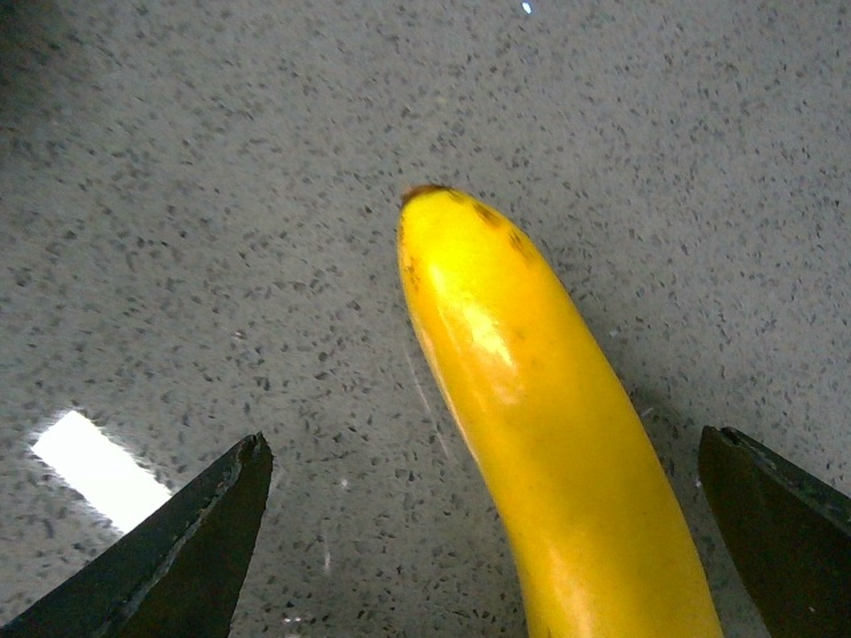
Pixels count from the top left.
### To center the banana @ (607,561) on the gripper's axis, what sideways and vertical motion is required?
Right: 2.6 cm and down: 1.8 cm

